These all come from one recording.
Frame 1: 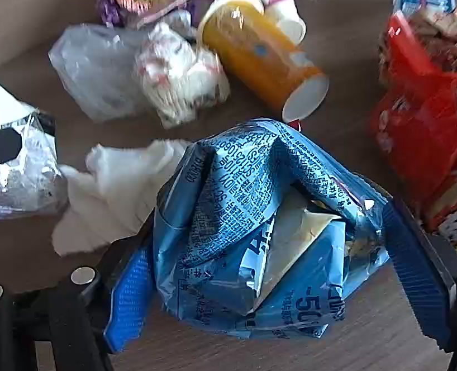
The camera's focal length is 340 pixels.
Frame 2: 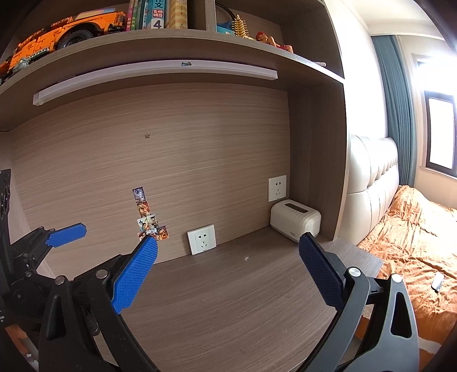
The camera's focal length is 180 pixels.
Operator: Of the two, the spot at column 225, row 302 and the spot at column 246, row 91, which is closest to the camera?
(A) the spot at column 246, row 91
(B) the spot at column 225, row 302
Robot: B
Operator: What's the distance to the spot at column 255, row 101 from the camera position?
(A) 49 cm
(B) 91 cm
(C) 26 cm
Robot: A
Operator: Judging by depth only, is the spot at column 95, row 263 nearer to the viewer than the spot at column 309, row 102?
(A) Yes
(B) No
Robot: A
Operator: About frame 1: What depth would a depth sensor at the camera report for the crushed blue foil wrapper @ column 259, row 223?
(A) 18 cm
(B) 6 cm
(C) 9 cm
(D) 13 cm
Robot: C
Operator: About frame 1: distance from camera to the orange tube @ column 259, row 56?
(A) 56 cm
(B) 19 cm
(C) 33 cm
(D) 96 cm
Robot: B
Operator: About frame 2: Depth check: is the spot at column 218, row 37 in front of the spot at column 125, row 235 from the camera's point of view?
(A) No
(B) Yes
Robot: B
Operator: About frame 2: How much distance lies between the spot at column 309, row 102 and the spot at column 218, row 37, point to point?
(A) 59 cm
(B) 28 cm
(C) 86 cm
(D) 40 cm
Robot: D
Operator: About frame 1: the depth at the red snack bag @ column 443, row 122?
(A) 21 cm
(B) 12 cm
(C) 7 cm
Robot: B
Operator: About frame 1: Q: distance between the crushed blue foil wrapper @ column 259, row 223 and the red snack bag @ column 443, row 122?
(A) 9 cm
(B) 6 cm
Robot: A
